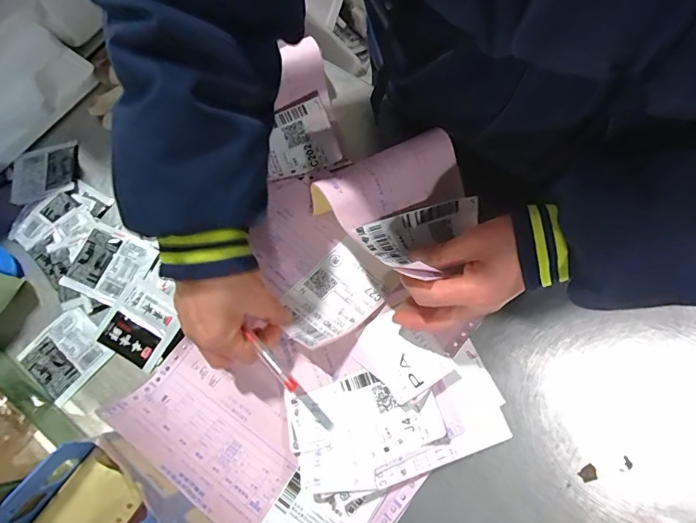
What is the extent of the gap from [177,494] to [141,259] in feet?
0.762

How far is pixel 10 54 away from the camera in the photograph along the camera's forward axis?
445 mm

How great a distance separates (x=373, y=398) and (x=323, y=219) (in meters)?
0.187

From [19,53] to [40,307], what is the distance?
0.906 ft

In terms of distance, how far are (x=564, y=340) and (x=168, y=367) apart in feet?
1.269

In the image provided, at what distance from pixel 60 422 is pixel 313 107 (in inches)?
15.90

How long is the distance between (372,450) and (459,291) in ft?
0.544

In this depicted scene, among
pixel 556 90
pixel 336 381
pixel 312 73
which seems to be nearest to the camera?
pixel 556 90

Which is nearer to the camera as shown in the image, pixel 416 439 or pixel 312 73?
pixel 416 439

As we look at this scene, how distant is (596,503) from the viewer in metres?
0.363

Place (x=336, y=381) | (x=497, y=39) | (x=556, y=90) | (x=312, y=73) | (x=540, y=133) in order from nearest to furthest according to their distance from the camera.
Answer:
(x=497, y=39) < (x=556, y=90) < (x=540, y=133) < (x=336, y=381) < (x=312, y=73)

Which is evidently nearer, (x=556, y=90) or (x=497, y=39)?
(x=497, y=39)

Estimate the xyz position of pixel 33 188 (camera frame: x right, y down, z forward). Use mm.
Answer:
(-351, -81, 466)

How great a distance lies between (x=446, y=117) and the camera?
38.6cm

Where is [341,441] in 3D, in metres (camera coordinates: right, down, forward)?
(-0.006, 0.159, 0.370)

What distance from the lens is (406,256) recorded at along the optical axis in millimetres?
352

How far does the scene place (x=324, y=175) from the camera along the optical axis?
47.1 cm

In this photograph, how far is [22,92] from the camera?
1.518ft

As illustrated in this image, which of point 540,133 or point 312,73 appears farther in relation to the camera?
point 312,73

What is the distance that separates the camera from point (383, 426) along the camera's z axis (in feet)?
1.240

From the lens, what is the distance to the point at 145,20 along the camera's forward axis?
0.259m

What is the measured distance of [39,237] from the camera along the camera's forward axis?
44.3 centimetres

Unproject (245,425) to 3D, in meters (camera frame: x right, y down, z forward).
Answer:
(-0.097, 0.154, 0.393)
